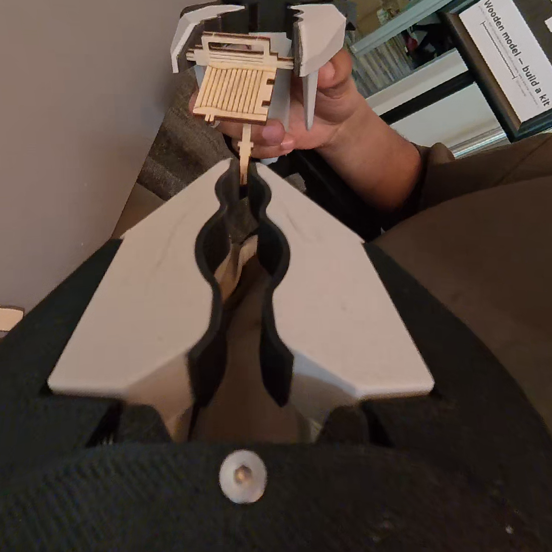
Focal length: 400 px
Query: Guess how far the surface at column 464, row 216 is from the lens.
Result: Depth: 12.7 inches.
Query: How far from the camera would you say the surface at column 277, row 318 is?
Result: 3.1 inches from the camera.
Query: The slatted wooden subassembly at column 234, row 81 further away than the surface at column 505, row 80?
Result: No.
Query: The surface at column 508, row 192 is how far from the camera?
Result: Depth: 12.5 inches.
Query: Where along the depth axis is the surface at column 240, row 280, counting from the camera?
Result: The surface at column 240, row 280 sits about 15.3 inches away.
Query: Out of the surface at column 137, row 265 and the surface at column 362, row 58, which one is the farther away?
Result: The surface at column 362, row 58 is the farther one.
